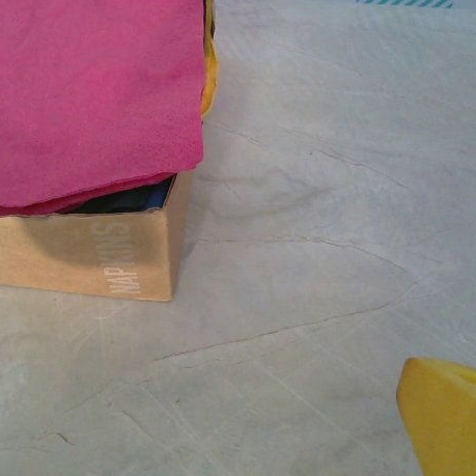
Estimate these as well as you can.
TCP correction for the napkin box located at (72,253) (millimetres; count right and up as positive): (-42, 2)
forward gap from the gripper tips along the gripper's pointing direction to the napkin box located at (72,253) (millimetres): 57
